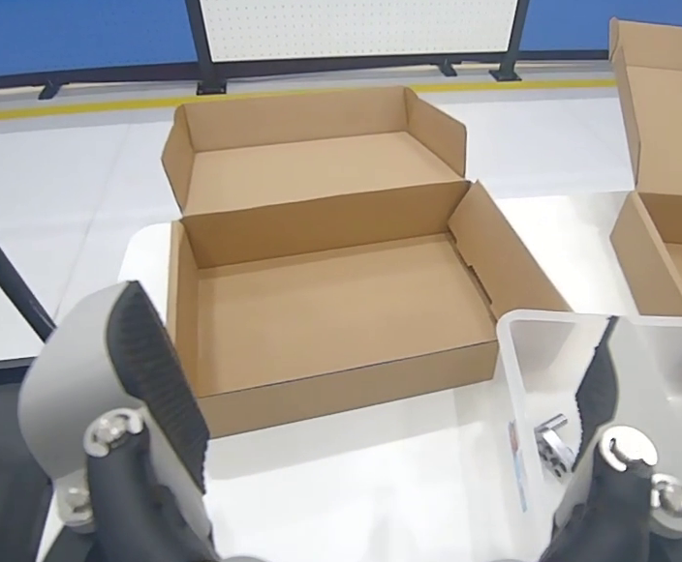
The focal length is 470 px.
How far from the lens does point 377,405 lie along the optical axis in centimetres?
39.8

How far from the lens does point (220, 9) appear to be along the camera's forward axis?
6.107 ft

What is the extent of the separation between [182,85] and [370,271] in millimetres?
1913

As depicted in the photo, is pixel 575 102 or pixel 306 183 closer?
pixel 306 183

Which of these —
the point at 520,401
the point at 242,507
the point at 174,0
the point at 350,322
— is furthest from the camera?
the point at 174,0

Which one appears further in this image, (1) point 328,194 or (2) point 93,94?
(2) point 93,94

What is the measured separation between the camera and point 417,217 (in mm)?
537

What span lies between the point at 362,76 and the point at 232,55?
0.599 m

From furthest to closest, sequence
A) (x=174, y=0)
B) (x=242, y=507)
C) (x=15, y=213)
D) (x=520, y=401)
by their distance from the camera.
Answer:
(x=174, y=0) > (x=15, y=213) > (x=242, y=507) > (x=520, y=401)

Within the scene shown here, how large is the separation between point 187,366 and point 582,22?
96.83 inches

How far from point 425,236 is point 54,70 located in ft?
6.701

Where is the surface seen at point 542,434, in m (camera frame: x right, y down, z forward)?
(0.159, 0.122, 0.358)

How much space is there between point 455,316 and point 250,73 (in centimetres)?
193.4

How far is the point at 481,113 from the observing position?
2.072m

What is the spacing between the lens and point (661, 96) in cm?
57.5

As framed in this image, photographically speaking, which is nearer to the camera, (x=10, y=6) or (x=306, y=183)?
(x=306, y=183)

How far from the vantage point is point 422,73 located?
2281 mm

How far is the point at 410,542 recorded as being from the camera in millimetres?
321

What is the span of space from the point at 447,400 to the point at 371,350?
84 mm

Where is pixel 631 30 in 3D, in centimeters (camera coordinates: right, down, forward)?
(38.0, -33.0, 59.2)

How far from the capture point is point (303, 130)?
2.135ft

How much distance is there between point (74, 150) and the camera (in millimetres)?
1759

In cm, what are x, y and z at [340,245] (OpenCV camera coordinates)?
(0.0, -4.1, 53.5)
